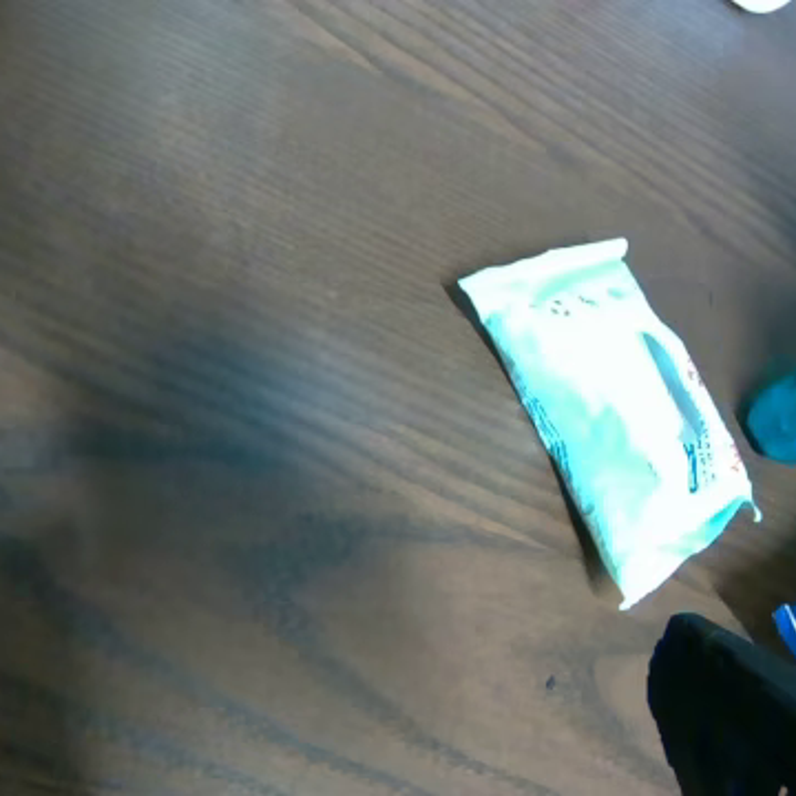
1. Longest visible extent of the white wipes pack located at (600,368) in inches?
4.6
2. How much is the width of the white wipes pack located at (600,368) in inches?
2.3
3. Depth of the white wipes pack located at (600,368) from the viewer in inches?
9.5
